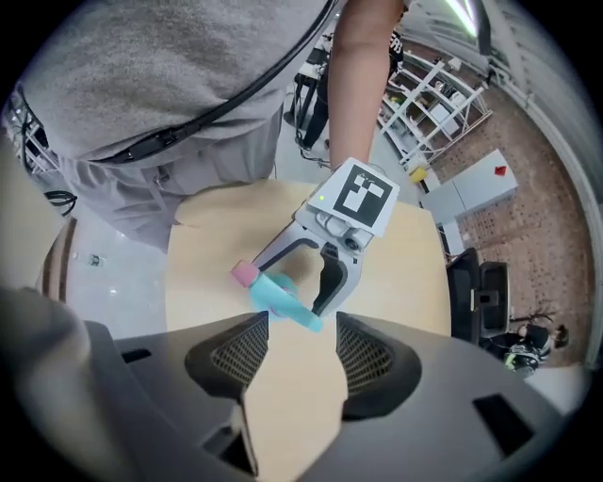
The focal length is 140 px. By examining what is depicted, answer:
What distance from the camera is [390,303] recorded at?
1.156ft

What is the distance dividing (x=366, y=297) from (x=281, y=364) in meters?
0.258

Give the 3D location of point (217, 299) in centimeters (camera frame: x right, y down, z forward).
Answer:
(-17.6, 11.8, 26.4)

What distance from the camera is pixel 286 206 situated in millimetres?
361

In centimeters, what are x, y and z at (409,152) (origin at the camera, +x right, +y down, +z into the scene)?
(219.2, -185.8, 217.4)

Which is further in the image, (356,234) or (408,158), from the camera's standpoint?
(408,158)

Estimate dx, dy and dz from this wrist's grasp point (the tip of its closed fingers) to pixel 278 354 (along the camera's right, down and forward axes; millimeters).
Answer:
(-40, 180, 148)

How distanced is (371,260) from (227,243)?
0.370 meters

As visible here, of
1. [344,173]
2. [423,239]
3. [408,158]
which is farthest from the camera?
[408,158]

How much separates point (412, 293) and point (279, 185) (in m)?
0.532

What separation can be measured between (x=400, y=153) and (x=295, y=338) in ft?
11.935

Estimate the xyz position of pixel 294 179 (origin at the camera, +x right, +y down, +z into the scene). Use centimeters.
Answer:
(-7.1, -70.8, 148.4)

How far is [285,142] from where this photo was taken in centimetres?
159.3

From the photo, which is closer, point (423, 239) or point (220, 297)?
point (220, 297)

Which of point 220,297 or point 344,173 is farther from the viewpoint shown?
point 220,297

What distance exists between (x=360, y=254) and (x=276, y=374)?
301 millimetres

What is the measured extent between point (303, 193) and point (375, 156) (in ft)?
7.908

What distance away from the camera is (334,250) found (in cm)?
18.4

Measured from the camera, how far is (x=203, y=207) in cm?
30.6

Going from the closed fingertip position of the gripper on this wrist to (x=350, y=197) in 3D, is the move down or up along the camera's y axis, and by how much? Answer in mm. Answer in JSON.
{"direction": "up", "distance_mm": 101}

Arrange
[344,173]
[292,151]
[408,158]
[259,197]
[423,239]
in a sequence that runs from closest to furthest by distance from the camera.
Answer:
[344,173] < [259,197] < [423,239] < [292,151] < [408,158]

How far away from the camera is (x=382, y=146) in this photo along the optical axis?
7.193ft

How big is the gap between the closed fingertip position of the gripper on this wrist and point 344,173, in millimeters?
135

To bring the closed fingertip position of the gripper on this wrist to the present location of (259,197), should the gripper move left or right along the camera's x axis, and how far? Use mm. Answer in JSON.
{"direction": "left", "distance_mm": 99}

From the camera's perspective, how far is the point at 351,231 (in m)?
0.158

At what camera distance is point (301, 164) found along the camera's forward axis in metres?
1.553

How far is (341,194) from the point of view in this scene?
139 mm
